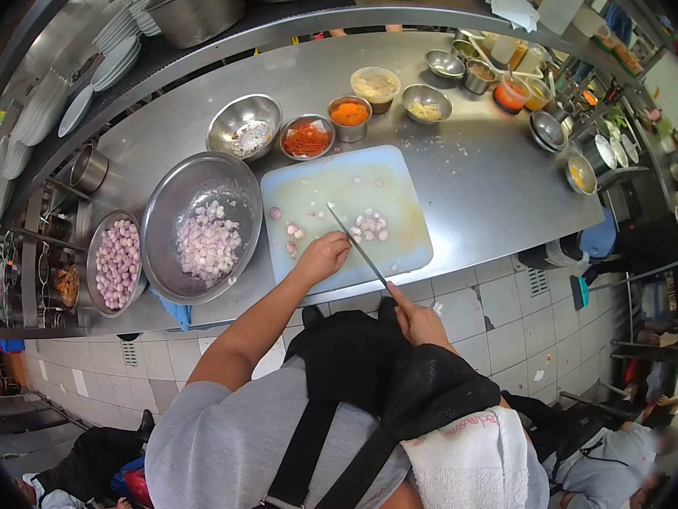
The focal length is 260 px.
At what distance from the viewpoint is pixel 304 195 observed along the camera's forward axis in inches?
25.17

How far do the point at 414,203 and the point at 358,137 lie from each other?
0.258 meters

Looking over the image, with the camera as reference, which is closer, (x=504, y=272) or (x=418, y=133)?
(x=418, y=133)

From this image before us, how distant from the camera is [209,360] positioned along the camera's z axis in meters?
0.334

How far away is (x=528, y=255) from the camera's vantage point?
1.407 metres

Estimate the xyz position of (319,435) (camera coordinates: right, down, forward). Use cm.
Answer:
(-1.6, 14.9, 17.7)

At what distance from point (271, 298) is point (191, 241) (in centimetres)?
33.9

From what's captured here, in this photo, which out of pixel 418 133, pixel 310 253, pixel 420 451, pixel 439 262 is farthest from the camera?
pixel 418 133

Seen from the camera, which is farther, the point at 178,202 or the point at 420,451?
the point at 178,202

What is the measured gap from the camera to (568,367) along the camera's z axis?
130.6 centimetres

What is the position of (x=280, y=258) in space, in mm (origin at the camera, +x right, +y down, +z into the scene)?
(-141, 9, 625)

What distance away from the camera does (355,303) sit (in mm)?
1457

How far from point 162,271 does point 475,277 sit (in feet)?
5.076

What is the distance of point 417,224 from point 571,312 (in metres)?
1.776

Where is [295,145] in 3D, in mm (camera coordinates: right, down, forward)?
(-120, -299, 669)

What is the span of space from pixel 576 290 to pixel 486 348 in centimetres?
89.2

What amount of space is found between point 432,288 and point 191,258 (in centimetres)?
124.5

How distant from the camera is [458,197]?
66.3 centimetres

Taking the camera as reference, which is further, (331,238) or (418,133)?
(418,133)

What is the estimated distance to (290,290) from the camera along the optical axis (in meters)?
0.501

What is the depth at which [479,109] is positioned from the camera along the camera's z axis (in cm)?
72.3

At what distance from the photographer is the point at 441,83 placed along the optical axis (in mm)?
765

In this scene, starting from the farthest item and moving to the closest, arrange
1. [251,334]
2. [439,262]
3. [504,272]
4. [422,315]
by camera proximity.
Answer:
[504,272]
[439,262]
[422,315]
[251,334]
